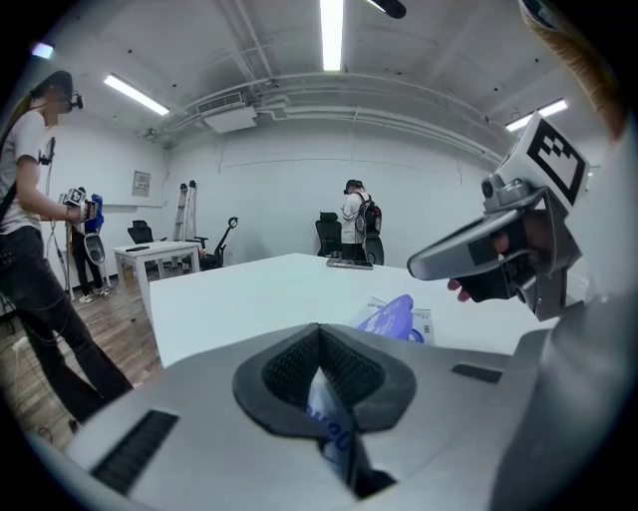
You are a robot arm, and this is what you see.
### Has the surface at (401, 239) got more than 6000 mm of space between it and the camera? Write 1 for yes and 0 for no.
0

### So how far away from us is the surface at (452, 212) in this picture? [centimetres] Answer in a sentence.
From the lens, the surface at (452, 212) is about 248.8 cm away.

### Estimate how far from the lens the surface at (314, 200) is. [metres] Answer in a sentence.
The range from the camera to the surface at (314, 200) is 2.650 m.

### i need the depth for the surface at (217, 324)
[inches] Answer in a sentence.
The surface at (217, 324) sits 6.5 in from the camera.

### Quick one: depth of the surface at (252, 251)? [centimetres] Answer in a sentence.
The surface at (252, 251) lies at roughly 283.1 cm from the camera.

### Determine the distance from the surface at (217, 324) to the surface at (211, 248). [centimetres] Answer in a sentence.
The vector from the surface at (217, 324) to the surface at (211, 248) has a length of 344.6 cm.

